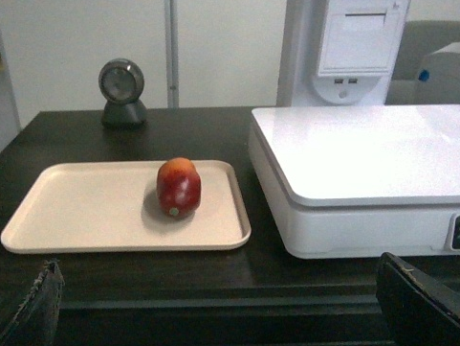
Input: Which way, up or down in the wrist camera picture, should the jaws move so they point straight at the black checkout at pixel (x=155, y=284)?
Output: Down
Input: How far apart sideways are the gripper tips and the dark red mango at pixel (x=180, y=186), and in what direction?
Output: 0.8 centimeters to the left
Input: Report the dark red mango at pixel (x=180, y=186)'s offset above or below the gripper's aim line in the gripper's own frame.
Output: 17.2 centimeters down
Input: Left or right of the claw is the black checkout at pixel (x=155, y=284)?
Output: Left
